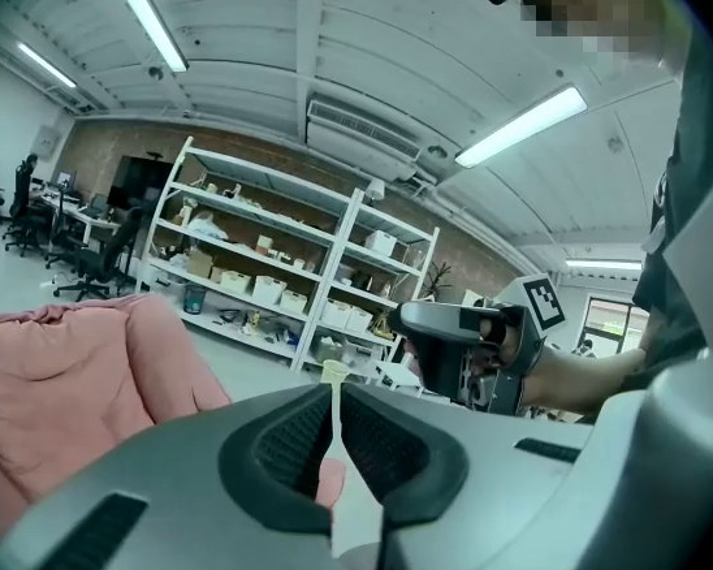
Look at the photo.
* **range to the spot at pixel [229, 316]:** 2.41 m.
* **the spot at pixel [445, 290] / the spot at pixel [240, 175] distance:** 3.78 m.
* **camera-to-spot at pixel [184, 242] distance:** 2.21 m.
